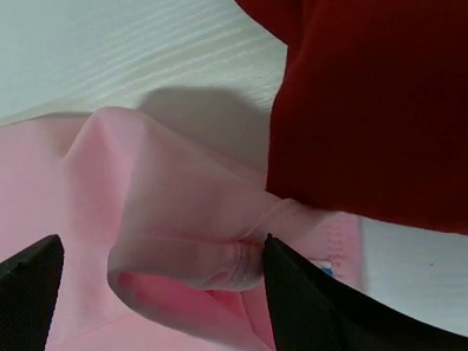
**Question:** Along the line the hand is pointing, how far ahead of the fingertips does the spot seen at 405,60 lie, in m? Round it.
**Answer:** approx. 0.03 metres

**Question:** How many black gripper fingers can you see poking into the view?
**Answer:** Two black gripper fingers are visible.

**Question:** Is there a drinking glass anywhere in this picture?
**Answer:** No, there isn't one.

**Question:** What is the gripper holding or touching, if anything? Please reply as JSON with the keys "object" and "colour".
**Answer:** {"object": "fabric", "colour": "pink"}

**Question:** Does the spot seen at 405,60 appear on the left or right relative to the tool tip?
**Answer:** right

